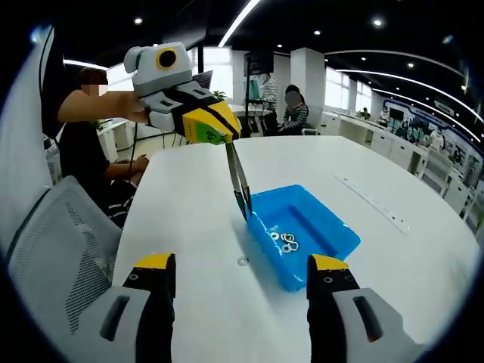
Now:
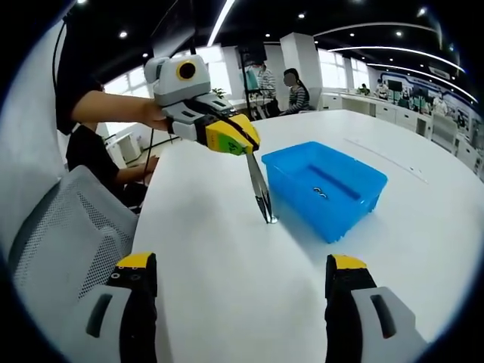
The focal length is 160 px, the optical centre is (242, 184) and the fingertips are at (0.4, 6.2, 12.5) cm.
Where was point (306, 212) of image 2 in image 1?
[274, 263]
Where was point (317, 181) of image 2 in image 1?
[293, 226]
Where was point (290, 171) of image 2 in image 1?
[268, 214]
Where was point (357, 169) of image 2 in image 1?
[334, 225]
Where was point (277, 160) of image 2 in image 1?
[258, 203]
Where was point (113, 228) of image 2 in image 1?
[97, 241]
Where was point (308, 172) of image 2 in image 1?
[287, 214]
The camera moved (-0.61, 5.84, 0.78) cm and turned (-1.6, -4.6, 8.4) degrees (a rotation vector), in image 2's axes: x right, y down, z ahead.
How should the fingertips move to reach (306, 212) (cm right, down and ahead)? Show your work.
In image 1: (274, 263)
Lens distortion: too large to triangulate
Estimated depth ~ 18.6 cm
Right of the camera ~ 7.9 cm
Down from the camera ~ 3.5 cm
Offset = (right, down, depth) - fingertips = (7.9, 3.5, 18.6) - (0.4, 6.2, 12.5) = (7.5, -2.7, 6.1) cm
Between the fingers? no
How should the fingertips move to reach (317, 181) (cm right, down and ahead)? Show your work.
In image 1: (293, 226)
Lens distortion: too large to triangulate
Estimated depth ~ 25.7 cm
Right of the camera ~ 12.9 cm
Down from the camera ~ -0.6 cm
Offset = (right, down, depth) - fingertips = (12.9, -0.6, 25.7) - (0.4, 6.2, 12.5) = (12.5, -6.8, 13.2) cm
Between the fingers? no
